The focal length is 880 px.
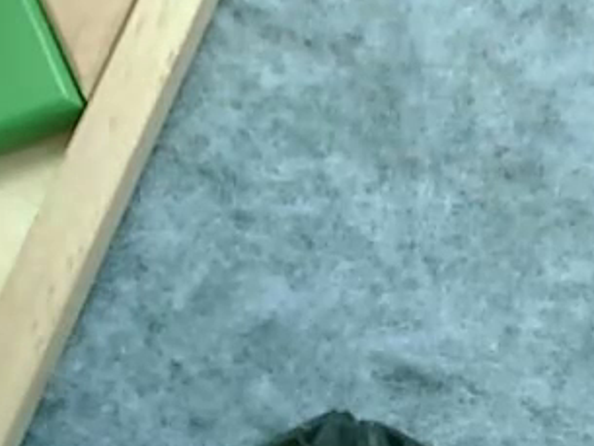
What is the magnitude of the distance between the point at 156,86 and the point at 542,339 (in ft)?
0.24

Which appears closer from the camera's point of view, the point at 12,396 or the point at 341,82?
the point at 12,396

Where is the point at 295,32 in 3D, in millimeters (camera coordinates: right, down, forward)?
(0, -33, 155)

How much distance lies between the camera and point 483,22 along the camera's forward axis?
0.511 feet

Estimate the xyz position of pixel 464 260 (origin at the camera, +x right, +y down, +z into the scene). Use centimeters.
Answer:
(2.8, 0.6, 14.5)

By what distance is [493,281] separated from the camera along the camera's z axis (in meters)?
0.14

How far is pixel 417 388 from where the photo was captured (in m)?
0.14

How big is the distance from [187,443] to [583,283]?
0.230 feet

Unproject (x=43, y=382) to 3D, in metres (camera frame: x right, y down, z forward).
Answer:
(-0.038, 0.024, 0.137)

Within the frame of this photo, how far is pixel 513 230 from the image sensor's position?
14.7cm

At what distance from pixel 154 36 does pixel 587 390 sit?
91mm

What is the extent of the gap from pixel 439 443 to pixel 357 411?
0.01 m

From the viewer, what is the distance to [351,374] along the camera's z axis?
141mm

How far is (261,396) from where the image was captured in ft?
0.46

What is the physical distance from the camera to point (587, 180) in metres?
0.15

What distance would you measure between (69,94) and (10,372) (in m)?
0.04

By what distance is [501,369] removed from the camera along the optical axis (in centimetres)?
14.1

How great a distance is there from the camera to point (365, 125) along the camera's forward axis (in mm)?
151
